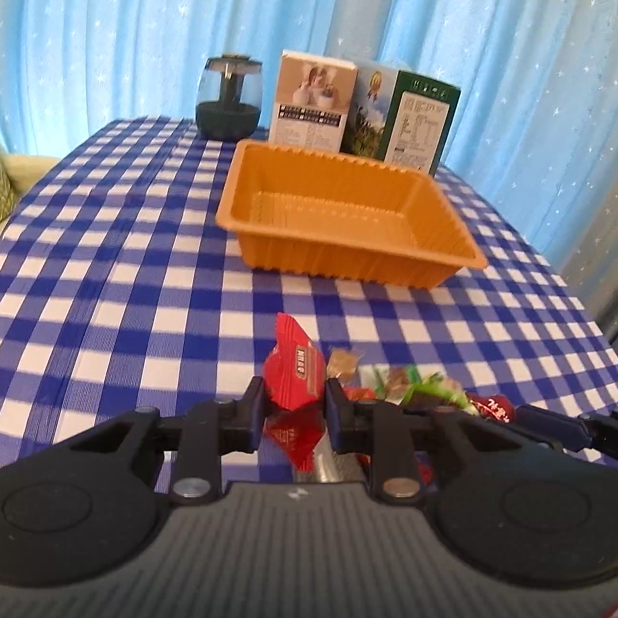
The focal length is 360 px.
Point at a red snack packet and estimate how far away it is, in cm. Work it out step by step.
Pixel: (295, 366)
Endpoints: (267, 391), (322, 392)
Size in pixels = sqrt((322 - 267)**2 + (392 - 391)**2) = 55 px
True size ~ 2.1 cm
Depth = focal length * true size / size in pixels = 360 * 2.1 / 55 = 13.7 cm
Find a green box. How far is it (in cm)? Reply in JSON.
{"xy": [401, 113], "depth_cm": 50.9}
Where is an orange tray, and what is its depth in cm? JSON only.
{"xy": [300, 210], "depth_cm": 45.4}
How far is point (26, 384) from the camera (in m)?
0.209
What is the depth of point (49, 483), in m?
0.051
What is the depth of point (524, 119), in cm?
73.4
